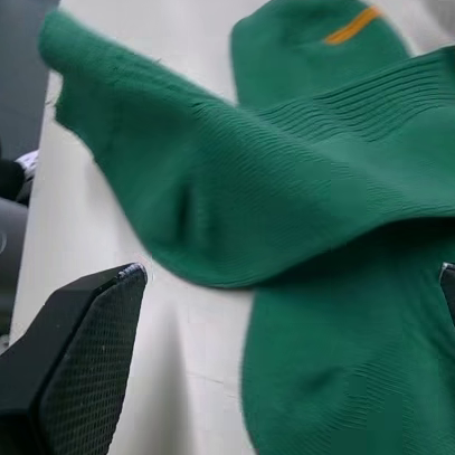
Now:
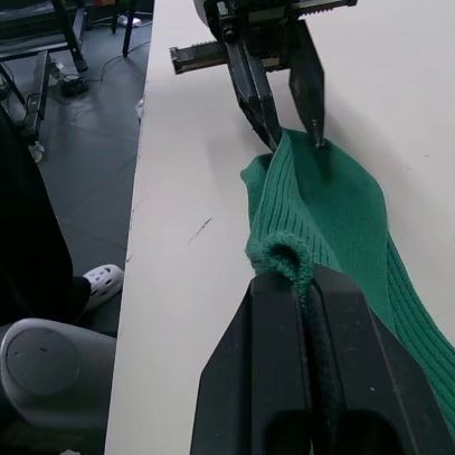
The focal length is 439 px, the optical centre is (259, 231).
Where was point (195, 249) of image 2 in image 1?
hidden
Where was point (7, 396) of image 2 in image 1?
out of view
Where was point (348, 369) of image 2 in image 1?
on the gripper
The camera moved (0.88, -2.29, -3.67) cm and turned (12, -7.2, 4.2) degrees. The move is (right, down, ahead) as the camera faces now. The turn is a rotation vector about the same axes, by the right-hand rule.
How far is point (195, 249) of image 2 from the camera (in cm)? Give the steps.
In image 1: hidden, so can't triangulate
Estimated depth ~ 22.1 cm
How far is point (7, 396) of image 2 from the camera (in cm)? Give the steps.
In image 1: out of view, so can't triangulate
Estimated depth ~ 28.7 cm
